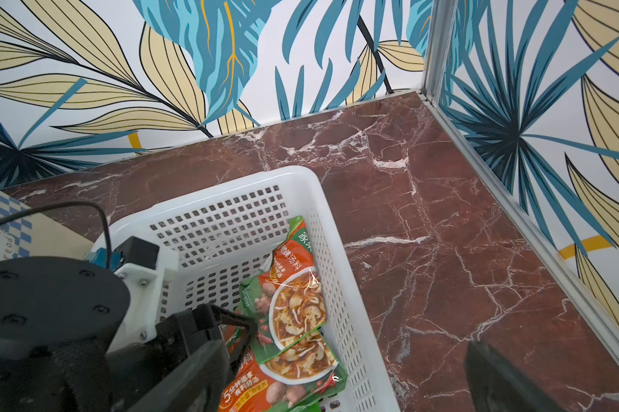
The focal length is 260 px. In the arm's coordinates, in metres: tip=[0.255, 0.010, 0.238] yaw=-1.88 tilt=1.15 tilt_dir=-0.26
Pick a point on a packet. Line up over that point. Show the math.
Packet: at (283, 301)
Going straight down, the gripper lands at: (364, 397)
Error right in the picture ≈ -0.094 m
Error up in the picture ≈ 0.091 m
Picture right, in the arm's axes = (cos(yaw), sin(yaw)) = (cos(-1.88), sin(-1.88)) = (-0.304, -0.953)
Picture up, in the arm's axes = (-sin(yaw), cos(yaw)) = (0.953, -0.304)
Move = error right × picture right + error up × picture up = -0.094 × (-0.304, -0.953) + 0.091 × (0.953, -0.304) = (0.115, 0.062) m
Goal = tip + move = (0.255, 0.010) + (0.115, 0.062) = (0.370, 0.072) m
Distance to move = √(0.115² + 0.062²) = 0.131 m
Lined up before moving (within 0.02 m)? 0.131 ≥ 0.02, so no
